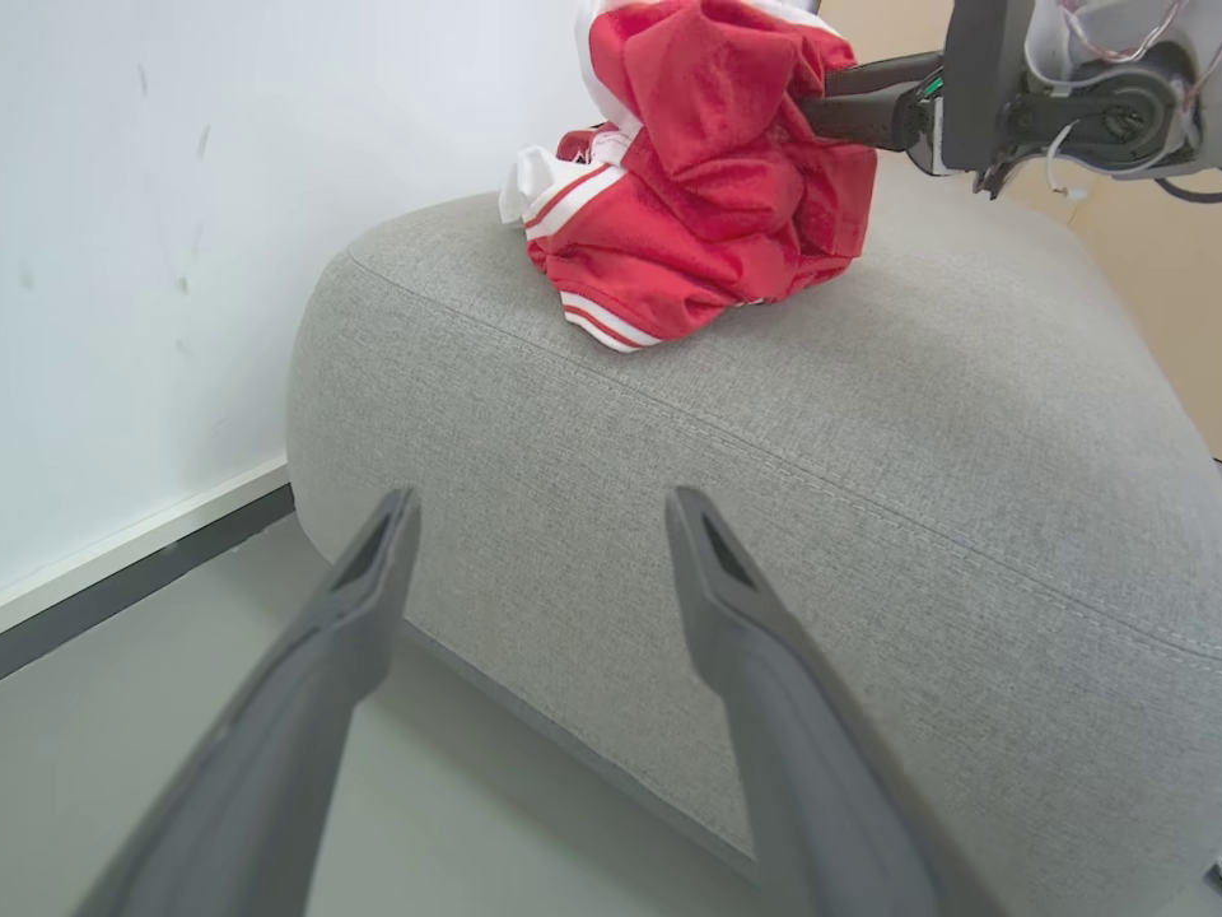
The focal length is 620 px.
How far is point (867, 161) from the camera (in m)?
0.32
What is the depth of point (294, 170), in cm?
46.8
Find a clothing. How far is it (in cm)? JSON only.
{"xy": [702, 191], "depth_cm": 28.8}
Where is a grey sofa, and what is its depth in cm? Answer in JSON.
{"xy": [805, 447], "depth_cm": 27.6}
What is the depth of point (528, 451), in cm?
31.4
